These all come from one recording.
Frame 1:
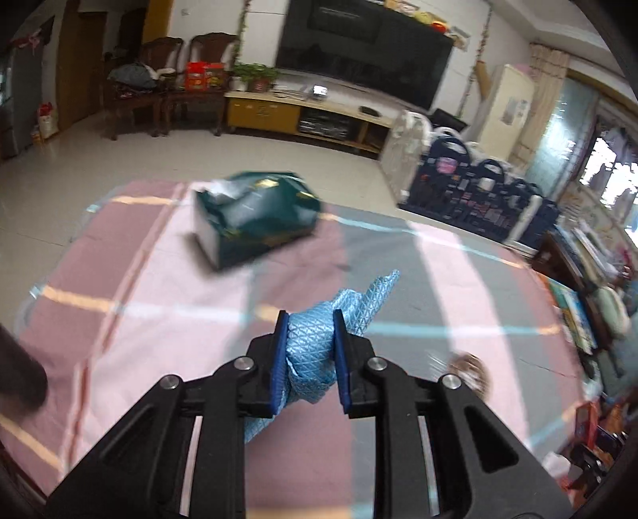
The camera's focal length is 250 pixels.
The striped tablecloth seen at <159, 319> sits 0.214 meters from the camera.
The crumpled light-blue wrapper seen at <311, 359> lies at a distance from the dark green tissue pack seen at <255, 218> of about 0.199 meters.
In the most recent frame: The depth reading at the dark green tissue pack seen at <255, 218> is 0.273 meters.
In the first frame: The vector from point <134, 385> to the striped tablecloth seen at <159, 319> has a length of 0.077 meters.
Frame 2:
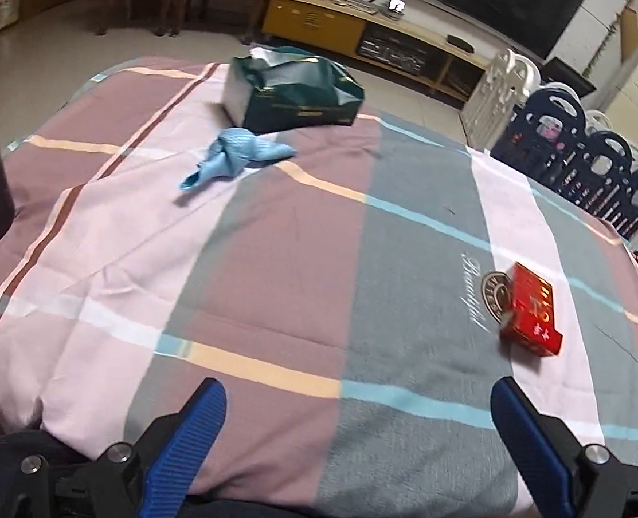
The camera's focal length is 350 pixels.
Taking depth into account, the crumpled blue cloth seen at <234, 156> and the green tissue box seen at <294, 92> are 0.118 meters apart.
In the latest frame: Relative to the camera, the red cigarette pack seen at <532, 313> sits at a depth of 0.274 meters.
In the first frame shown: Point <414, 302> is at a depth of 0.316 meters.
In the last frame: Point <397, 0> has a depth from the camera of 1.877 meters.
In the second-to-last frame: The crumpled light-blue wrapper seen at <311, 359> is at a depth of 0.108 meters.
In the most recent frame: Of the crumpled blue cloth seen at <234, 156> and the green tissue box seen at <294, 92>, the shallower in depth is the crumpled blue cloth.
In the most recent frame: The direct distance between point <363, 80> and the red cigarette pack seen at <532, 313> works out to 2.077 meters.
